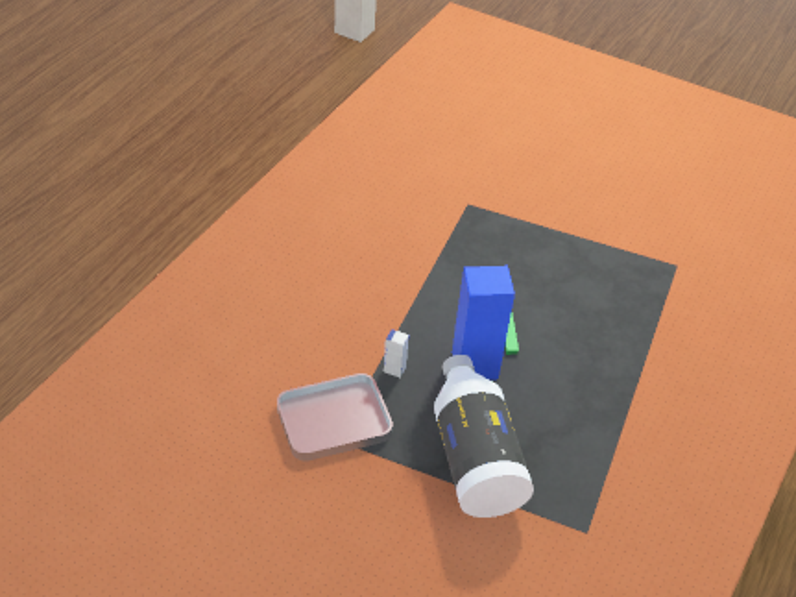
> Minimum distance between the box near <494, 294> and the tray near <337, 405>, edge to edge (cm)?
8.5 cm
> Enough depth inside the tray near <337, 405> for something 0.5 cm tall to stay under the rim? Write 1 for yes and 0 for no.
1
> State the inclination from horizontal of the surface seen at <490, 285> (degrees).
2 deg
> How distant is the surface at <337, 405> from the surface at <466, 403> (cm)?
14.4 cm
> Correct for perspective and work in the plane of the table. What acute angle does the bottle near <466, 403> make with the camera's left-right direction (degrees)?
79 deg
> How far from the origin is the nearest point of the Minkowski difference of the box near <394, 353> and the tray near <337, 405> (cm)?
2.1 cm
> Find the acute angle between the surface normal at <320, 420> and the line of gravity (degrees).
0 deg
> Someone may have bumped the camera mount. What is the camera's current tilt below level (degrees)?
46 deg
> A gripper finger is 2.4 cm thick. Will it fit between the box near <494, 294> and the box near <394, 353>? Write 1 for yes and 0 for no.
1
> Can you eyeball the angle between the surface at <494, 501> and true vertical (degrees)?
0 deg
